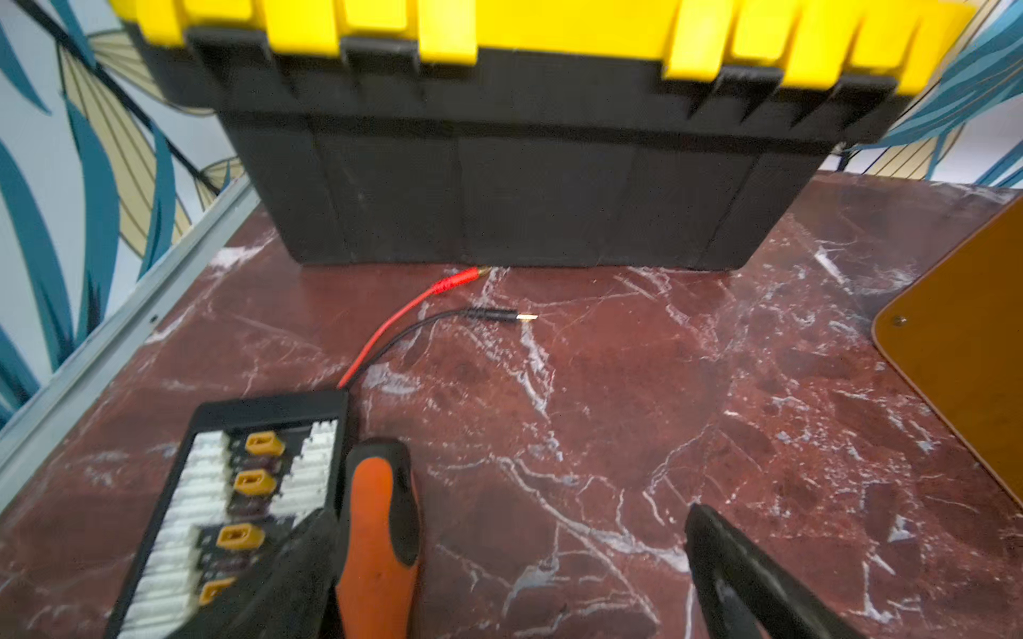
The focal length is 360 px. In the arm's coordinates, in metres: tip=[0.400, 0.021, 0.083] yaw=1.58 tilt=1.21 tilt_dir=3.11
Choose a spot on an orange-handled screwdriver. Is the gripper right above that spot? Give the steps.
Orange-handled screwdriver: pixel (378, 551)
Going straight down, the gripper lands at: (493, 572)
Offset right in the picture ≈ -0.042 m
Offset up in the picture ≈ 0.001 m
Picture right, in the arm's axes = (cos(yaw), sin(yaw)) = (cos(1.58), sin(1.58)) = (-0.009, 1.000)
Picture up, in the arm's axes = (-sin(yaw), cos(yaw)) = (-1.000, -0.009)
Move = offset right × picture right + offset up × picture up = -0.042 × (-0.009, 1.000) + 0.001 × (-1.000, -0.009) = (-0.001, -0.042) m
New position = tip + move = (0.400, 0.021) + (-0.001, -0.042) = (0.399, -0.021) m
Distance to move = √((-0.001)² + (-0.042)²) = 0.042 m
Lined up (within 0.02 m)? 0.042 ≥ 0.02, so no
